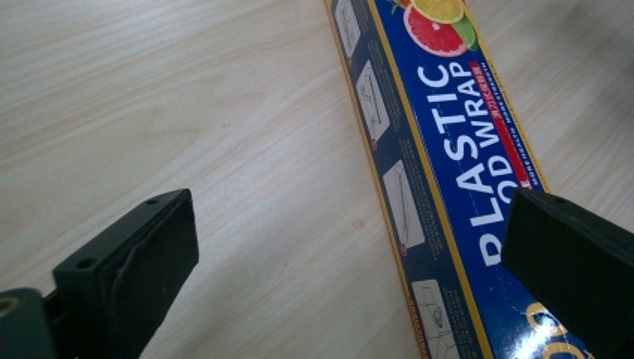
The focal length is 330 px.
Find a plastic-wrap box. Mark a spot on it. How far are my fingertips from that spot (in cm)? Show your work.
Where the fingertips would meet: pixel (344, 201), depth ≈ 11.4 cm
Plastic-wrap box: pixel (452, 160), depth ≈ 12.2 cm
Forward = object depth − fingertip depth = 12.2 − 11.4 = 0.8 cm
Right of the fingertips ≈ 4.1 cm
Down from the fingertips ≈ -1.5 cm
Total distance = √(forward² + right² + down²) = √(0.8² + 4.1² + (-1.5)²) = 4.4 cm
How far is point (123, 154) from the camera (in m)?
0.15
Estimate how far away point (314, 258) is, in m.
0.15
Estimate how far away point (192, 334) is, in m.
0.13
